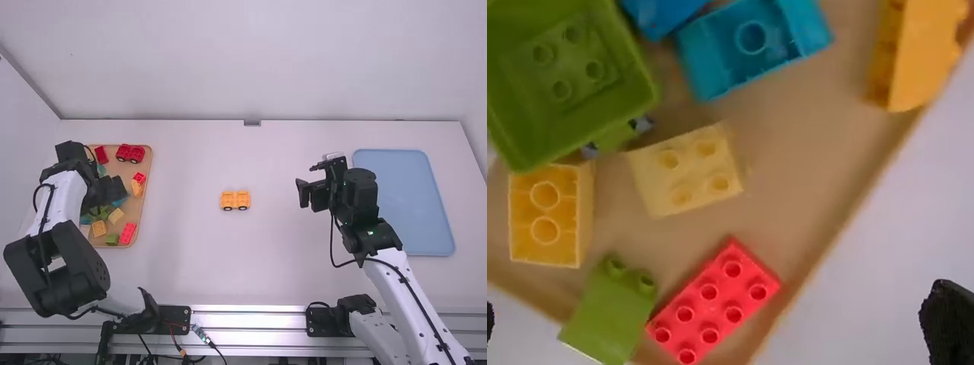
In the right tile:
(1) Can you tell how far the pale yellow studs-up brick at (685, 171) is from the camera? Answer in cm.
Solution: I'd say 19.1 centimeters.
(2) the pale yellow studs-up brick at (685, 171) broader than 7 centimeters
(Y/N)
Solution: N
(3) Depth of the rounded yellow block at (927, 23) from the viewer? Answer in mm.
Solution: Estimated at 162 millimeters.
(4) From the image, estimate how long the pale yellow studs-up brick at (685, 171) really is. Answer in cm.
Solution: 4.6 centimeters.
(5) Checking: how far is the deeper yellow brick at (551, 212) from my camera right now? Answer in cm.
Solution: Roughly 19.9 centimeters from the viewpoint.
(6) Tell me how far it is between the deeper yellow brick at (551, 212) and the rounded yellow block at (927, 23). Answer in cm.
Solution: Around 17.1 centimeters, point to point.
